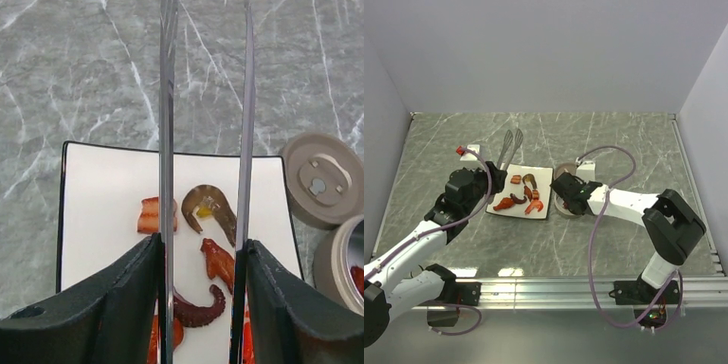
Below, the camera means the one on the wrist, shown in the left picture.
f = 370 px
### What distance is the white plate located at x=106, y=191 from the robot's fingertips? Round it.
8 inches

